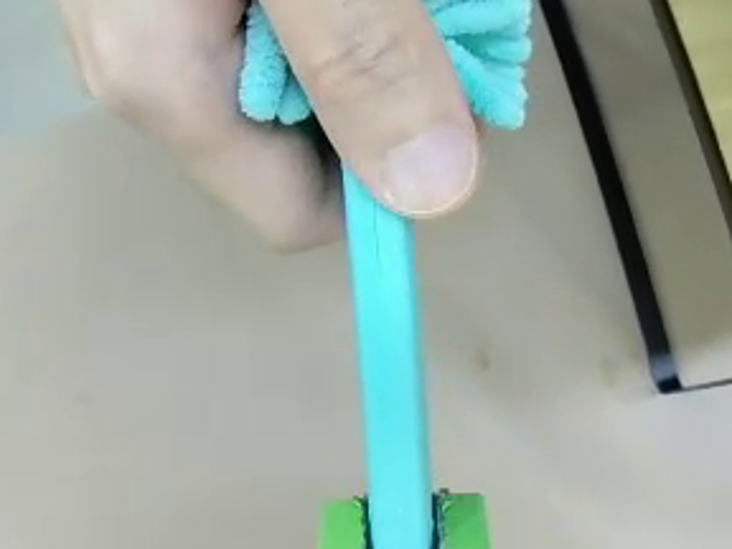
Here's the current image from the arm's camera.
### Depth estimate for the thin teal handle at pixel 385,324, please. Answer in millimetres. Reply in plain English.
135 mm.

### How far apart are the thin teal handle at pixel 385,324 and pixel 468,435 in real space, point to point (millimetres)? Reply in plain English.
About 289 mm.

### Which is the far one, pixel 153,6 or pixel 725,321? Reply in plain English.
Pixel 725,321, I'd say.

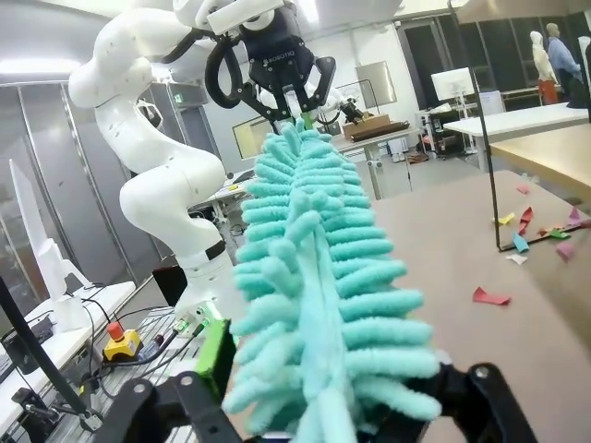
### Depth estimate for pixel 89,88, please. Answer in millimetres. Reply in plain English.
586 mm.

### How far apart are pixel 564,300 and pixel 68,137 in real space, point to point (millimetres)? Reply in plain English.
About 4073 mm.

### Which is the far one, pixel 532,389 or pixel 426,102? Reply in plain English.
Pixel 426,102, I'd say.

